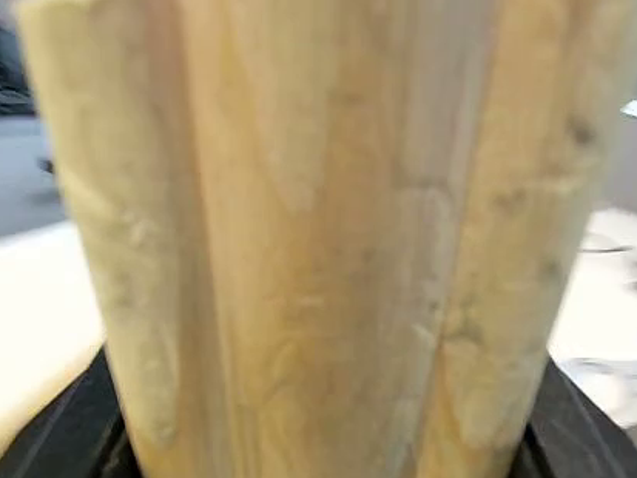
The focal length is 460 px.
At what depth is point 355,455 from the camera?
0.061 metres

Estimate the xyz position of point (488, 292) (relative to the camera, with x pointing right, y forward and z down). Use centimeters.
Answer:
(2.2, 6.1, 0.7)

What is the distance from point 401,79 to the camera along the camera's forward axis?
57mm

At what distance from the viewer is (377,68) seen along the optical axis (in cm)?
5.6

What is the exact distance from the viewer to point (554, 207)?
59 mm

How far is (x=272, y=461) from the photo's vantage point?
6.1cm

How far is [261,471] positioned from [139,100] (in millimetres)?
50

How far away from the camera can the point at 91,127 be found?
0.061 m

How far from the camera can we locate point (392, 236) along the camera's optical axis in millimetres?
60

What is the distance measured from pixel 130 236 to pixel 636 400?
0.295 meters

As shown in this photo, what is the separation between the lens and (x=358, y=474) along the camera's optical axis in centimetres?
6.2

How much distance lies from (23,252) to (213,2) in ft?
1.812

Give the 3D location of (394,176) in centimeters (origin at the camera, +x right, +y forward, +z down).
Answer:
(1.0, 5.9, -0.8)

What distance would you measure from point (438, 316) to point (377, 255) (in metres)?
0.012

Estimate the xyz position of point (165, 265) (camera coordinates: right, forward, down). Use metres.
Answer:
(-0.020, 0.062, 0.004)

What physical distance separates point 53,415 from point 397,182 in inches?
2.21

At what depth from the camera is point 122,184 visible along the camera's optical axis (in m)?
0.062

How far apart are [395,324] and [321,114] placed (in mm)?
28
